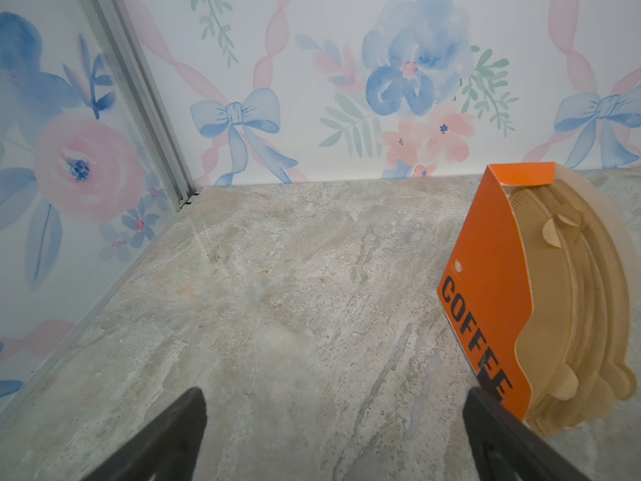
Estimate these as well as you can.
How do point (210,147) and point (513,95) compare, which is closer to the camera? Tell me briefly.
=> Depth-wise, of point (210,147) and point (513,95), the nearer is point (513,95).
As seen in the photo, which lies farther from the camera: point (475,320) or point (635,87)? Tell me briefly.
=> Given point (475,320) and point (635,87), the farther one from the lens is point (635,87).
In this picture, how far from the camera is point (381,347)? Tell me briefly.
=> In this image, the depth of point (381,347) is roughly 8.3 inches.
